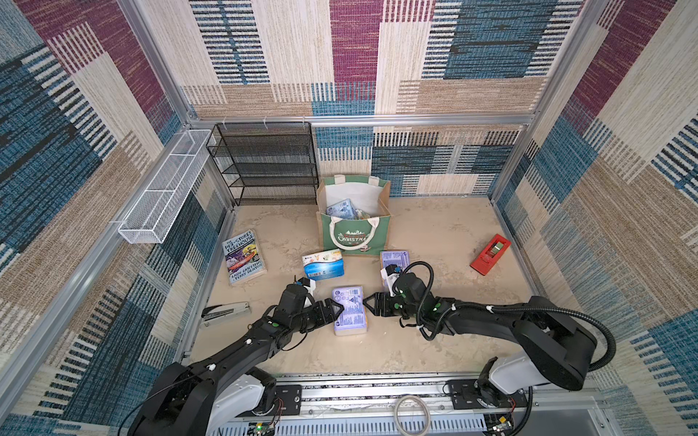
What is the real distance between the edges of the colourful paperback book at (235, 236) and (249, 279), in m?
0.195
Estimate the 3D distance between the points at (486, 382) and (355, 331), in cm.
36.2
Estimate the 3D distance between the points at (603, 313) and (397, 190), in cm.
79.5
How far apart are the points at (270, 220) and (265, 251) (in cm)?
16.6
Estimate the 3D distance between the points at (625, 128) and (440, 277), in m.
0.626
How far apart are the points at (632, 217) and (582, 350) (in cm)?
40.7
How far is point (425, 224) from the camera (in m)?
1.146
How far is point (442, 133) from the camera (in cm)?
103.4
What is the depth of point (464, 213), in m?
1.180
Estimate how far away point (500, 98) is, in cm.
92.6
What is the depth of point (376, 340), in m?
0.850
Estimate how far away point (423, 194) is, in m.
1.270
